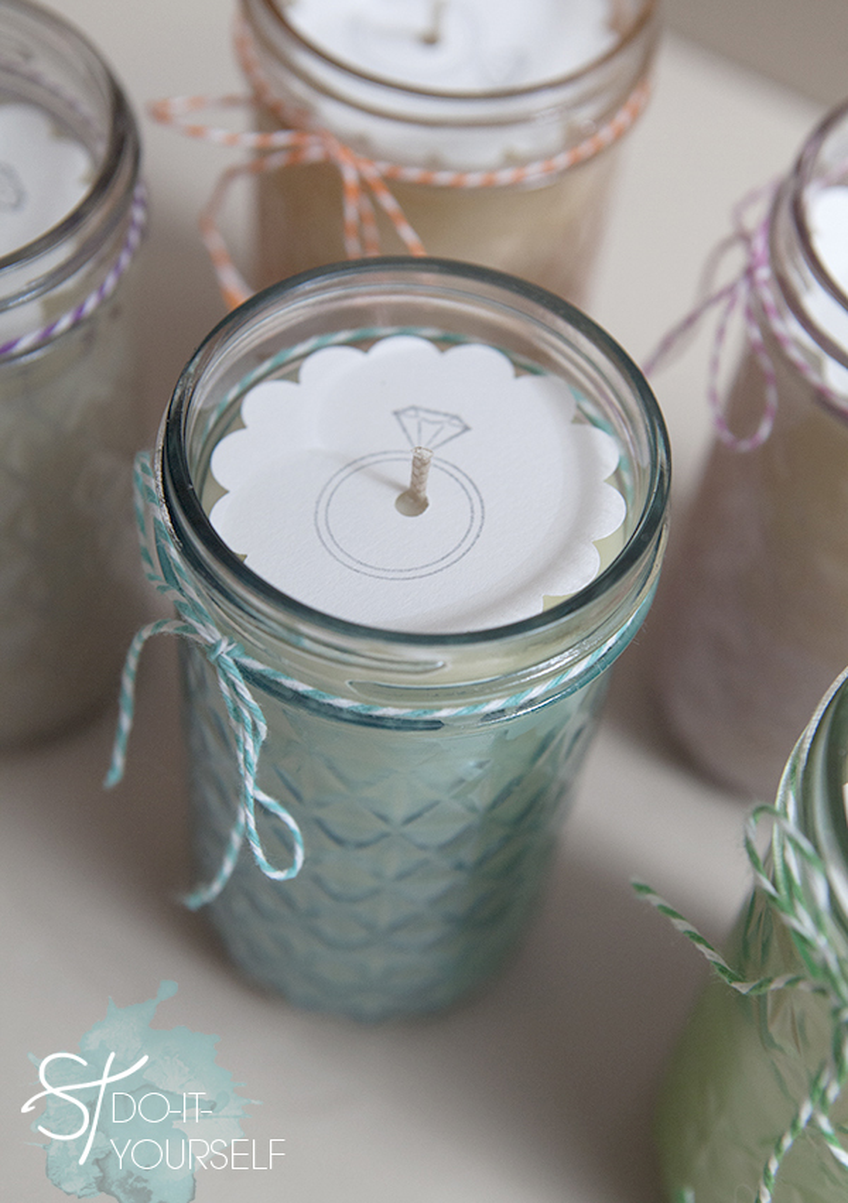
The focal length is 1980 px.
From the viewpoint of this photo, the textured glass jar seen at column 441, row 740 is 27.4 cm away.
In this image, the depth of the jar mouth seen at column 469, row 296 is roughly 30.4 cm.
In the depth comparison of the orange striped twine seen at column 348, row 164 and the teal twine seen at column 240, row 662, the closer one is the teal twine.
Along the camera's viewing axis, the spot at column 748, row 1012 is 28.2 cm out.
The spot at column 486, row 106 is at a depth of 33.2 cm.
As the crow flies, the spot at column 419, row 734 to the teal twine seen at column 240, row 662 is 2.6 cm.
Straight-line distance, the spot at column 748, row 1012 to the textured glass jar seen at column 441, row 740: 6.0 cm.
